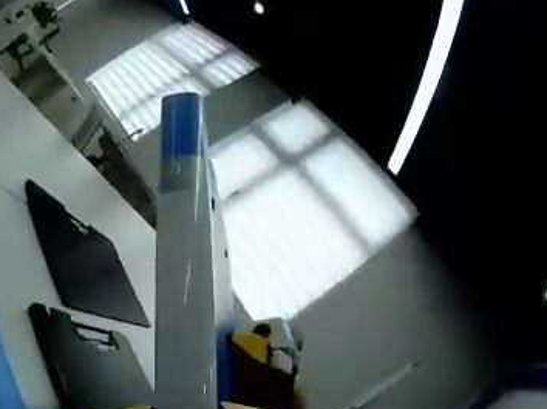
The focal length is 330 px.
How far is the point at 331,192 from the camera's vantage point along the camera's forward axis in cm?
275.9

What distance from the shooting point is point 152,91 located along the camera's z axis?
352.3cm

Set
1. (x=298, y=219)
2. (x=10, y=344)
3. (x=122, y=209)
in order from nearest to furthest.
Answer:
(x=10, y=344)
(x=122, y=209)
(x=298, y=219)

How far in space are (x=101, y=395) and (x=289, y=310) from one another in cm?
221.0

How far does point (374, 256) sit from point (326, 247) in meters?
0.400

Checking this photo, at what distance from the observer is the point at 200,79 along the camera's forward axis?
138.94 inches

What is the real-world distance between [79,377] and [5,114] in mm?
552

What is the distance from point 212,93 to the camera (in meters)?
3.367

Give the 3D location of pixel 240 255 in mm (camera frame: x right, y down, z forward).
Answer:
(-261, 403, 2559)

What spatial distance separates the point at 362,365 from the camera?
2147 mm

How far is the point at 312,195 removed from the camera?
108.39 inches

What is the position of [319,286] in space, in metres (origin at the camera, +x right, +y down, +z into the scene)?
(0.360, 0.604, 2.425)

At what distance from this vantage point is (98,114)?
49.16 inches

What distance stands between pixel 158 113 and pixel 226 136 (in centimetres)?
89.4

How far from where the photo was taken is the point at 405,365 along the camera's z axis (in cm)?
213.0

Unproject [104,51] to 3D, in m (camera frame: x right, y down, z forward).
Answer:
(-2.324, -2.402, 4.041)

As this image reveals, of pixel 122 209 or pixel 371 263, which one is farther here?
pixel 371 263

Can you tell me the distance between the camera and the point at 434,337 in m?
2.216

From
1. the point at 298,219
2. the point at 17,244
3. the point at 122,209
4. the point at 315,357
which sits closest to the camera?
the point at 17,244

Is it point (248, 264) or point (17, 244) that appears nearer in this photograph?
point (17, 244)

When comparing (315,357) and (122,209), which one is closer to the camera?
(122,209)

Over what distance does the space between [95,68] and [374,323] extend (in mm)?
4558

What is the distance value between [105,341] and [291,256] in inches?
88.11
